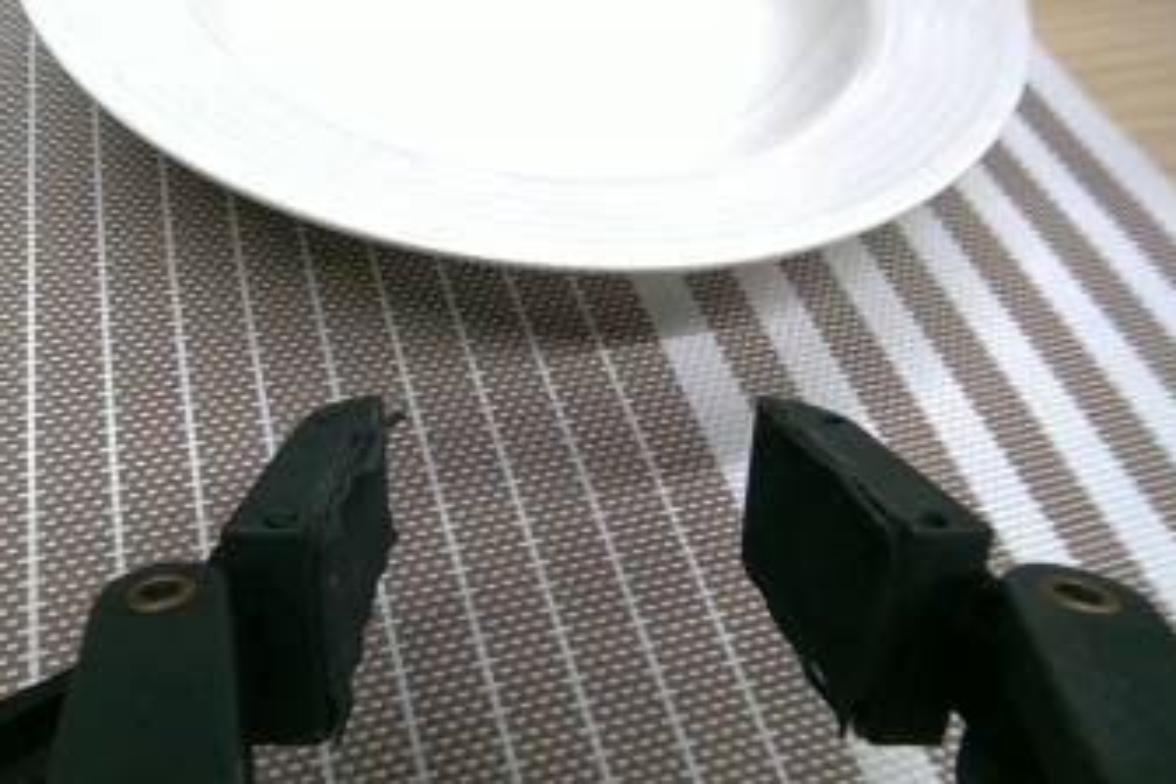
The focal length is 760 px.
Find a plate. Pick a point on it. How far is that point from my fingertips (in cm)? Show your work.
Where the fingertips would meet: pixel (572, 470), depth: about 11.4 cm
Plate: pixel (554, 106), depth: about 17.5 cm
Ahead = object depth - fingertip depth = 17.5 - 11.4 = 6.1 cm
Right of the fingertips: about 0.1 cm
Down from the fingertips: about -8.0 cm
Total distance = sqrt(ahead^2 + right^2 + down^2) = sqrt(6.1^2 + 0.1^2 + (-8.0)^2) = 10.1 cm
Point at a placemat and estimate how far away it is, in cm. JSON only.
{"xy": [29, 351], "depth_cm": 13.5}
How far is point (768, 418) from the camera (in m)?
0.094
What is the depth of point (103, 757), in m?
0.051
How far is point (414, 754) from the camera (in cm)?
10.9
